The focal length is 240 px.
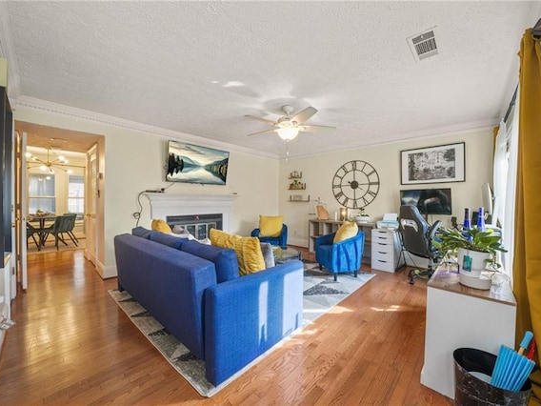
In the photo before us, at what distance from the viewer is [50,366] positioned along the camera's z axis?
6.02ft

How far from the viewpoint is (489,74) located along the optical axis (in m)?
2.25

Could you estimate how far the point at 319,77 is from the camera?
2.39 metres

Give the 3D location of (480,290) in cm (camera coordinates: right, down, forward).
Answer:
(128, 53, 139)

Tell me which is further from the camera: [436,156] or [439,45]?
[436,156]

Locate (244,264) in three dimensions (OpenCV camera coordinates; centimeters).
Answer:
(-21, 51, 202)

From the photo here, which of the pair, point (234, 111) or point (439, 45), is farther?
point (234, 111)

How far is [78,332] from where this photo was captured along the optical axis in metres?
2.28

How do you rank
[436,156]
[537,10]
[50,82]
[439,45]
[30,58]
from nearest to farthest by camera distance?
[537,10]
[439,45]
[30,58]
[50,82]
[436,156]

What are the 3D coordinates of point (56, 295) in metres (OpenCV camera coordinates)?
(-2.61, 1.14, 3.09)

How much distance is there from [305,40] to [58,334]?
10.8ft

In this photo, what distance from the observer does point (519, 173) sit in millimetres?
1414

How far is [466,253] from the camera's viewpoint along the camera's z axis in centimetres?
143

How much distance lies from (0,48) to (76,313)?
247 centimetres

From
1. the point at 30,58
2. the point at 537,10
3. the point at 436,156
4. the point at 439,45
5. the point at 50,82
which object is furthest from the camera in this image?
the point at 436,156

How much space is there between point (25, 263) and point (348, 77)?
4612 mm

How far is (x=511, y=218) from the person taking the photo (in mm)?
1841

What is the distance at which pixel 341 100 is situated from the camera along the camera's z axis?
9.57 ft

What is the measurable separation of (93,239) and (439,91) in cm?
577

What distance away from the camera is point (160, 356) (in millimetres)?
1915

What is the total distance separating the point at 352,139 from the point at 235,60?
10.7 feet

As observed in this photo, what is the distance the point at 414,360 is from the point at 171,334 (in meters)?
1.99
